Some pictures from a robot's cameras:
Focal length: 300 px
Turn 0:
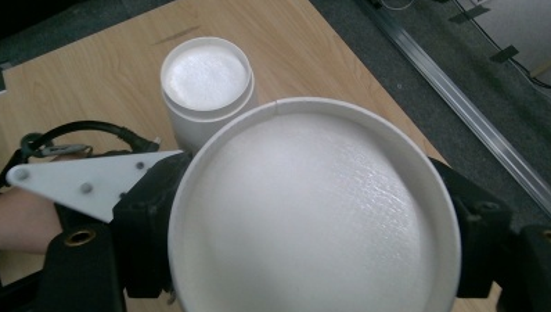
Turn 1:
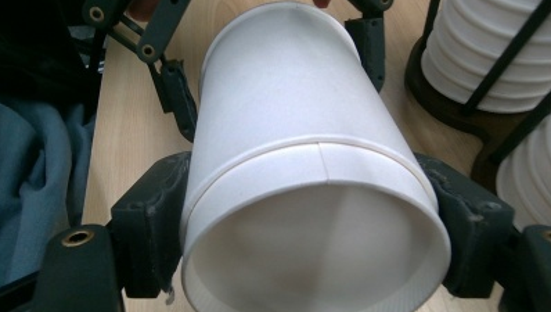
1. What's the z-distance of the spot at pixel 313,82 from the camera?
Its depth is about 3 inches.
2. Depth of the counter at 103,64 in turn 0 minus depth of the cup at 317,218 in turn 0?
That's about 16 inches.
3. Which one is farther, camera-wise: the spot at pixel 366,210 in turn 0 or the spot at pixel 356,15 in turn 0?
The more distant is the spot at pixel 356,15 in turn 0.
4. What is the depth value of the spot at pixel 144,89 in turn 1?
Around 11 inches.
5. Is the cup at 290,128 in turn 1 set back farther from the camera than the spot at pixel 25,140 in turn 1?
No.
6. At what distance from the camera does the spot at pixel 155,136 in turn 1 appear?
Close to 10 inches.
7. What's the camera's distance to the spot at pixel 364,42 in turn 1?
I'd estimate 6 inches.
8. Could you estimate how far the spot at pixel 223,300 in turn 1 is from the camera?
Estimated at 3 inches.
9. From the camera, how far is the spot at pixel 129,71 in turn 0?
Approximately 19 inches.
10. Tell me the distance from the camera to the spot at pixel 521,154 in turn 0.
I'd estimate 47 inches.
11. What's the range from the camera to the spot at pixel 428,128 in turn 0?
Maybe 48 inches.
